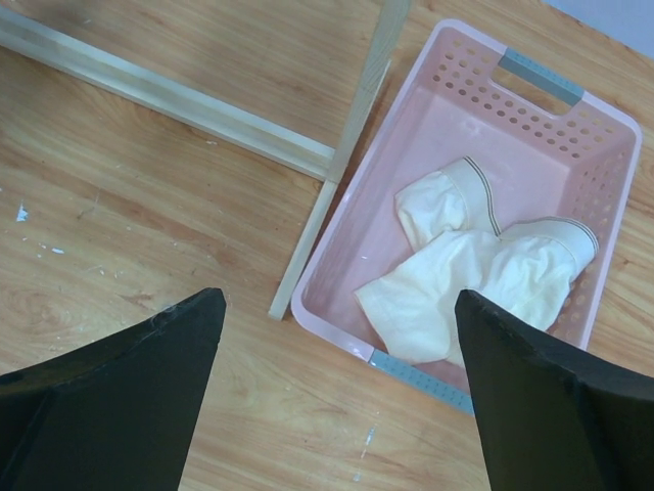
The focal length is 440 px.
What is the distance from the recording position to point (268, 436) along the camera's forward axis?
0.343 m

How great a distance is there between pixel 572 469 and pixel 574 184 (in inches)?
16.93

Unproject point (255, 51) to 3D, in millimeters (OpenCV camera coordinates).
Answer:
(-69, -190, 433)

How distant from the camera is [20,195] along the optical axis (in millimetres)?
367

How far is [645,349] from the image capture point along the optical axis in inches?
15.92

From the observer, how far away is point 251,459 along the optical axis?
1.108ft

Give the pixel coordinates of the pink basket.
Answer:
(561,101)

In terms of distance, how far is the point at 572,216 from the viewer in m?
0.406

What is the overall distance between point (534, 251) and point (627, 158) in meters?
0.136

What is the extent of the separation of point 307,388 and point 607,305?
301 millimetres

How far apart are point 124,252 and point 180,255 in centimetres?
4.4

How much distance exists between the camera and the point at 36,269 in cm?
35.4

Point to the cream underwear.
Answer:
[459, 286]

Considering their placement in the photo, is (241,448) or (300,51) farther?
(300,51)

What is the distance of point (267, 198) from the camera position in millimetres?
394

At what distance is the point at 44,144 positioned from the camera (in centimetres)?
38.1

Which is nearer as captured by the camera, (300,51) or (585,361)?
(585,361)

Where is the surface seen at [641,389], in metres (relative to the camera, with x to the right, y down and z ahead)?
(0.048, 0.022, 0.064)

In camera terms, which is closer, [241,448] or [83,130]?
[241,448]
